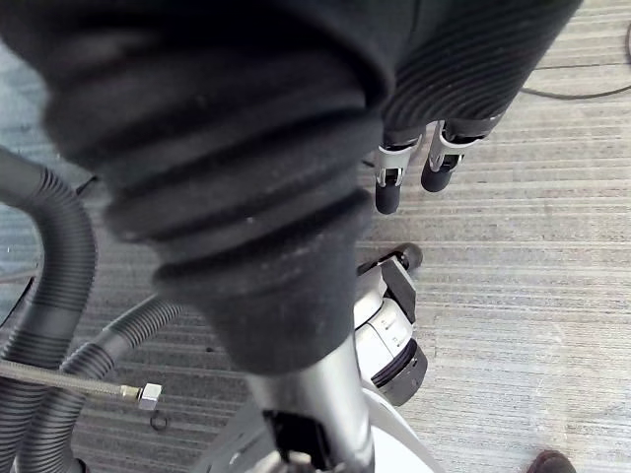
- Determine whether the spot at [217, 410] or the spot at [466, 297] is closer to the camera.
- The spot at [466, 297]
